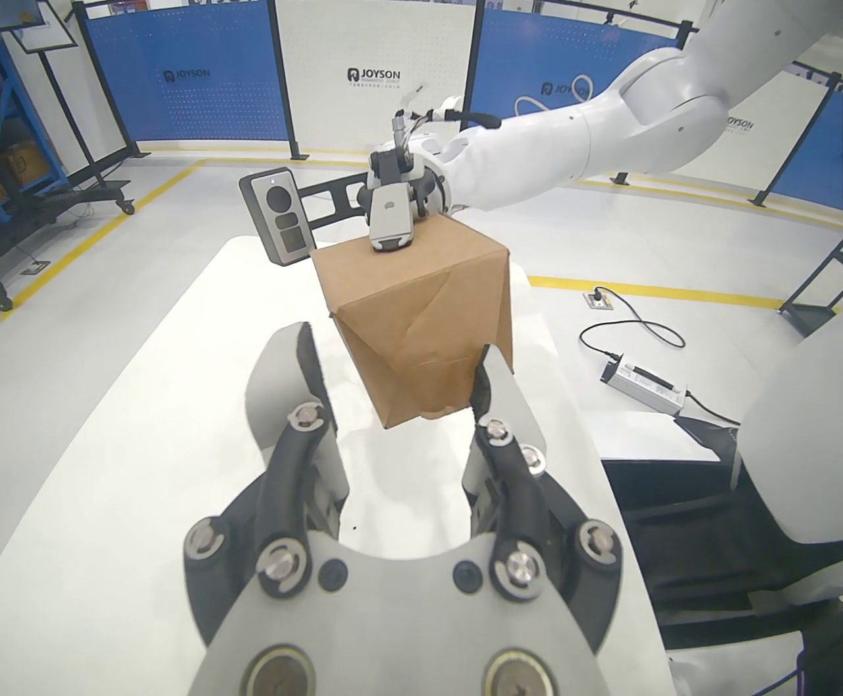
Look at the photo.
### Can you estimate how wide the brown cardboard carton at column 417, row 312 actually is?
7.1 cm.

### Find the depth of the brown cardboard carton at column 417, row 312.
12.3 cm.

